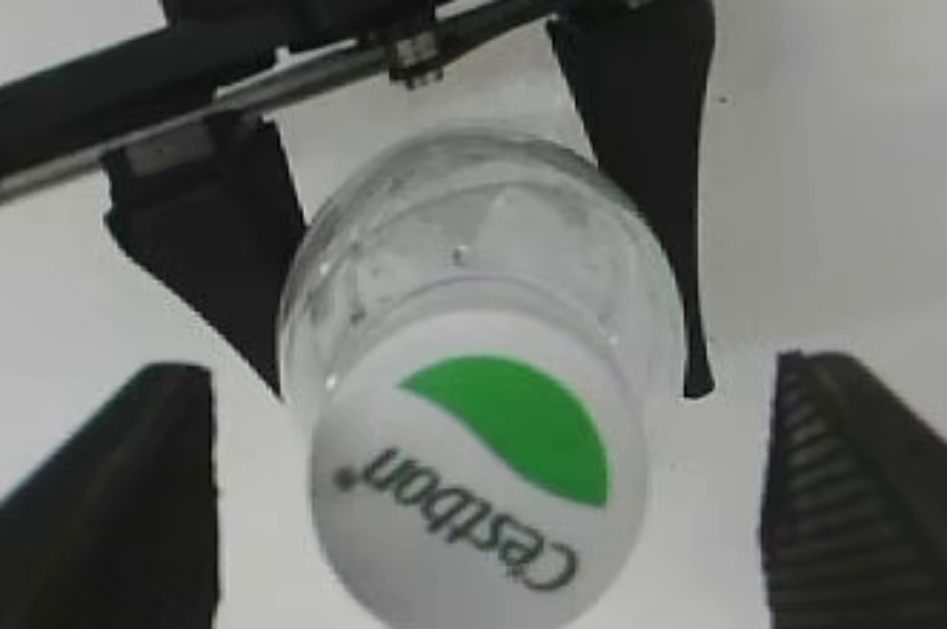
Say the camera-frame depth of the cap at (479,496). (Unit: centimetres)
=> 13.1 centimeters
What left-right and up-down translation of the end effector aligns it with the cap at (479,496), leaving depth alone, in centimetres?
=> left 0.2 centimeters, then down 0.9 centimeters
